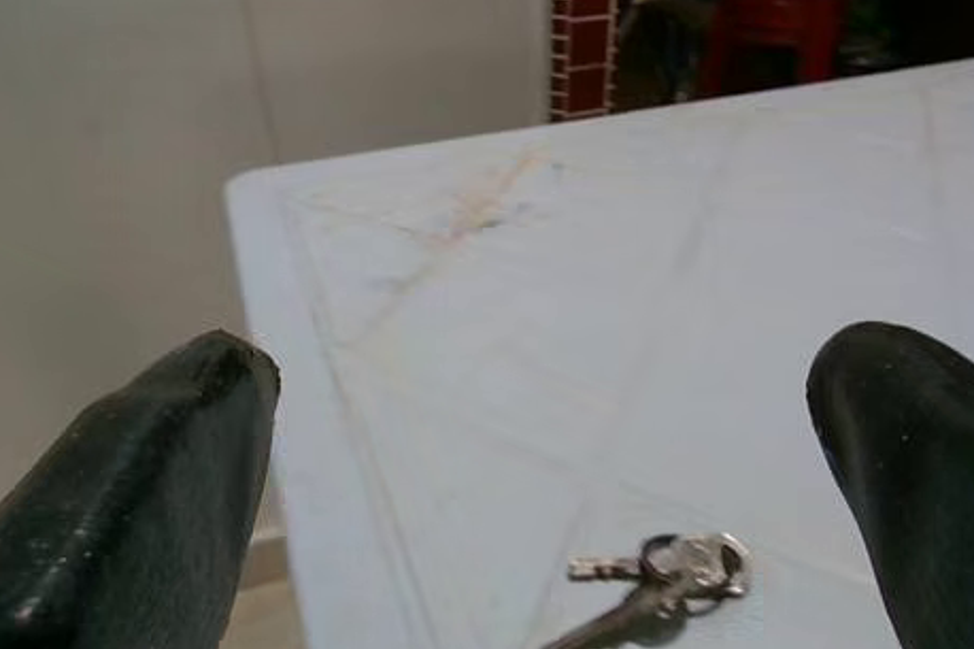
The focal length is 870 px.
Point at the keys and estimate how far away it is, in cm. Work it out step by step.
Location: (653, 588)
Endpoints: (625, 558), (649, 637)
Size in pixels = √((649 - 625)² + (637 - 558)²) = 83 px
Real size ≈ 2.4 cm
Distance = focal length × real size / size in pixels = 870 × 2.4 / 83 = 25.2 cm
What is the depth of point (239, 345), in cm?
9.8
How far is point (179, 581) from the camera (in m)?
0.074
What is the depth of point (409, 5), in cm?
85.3
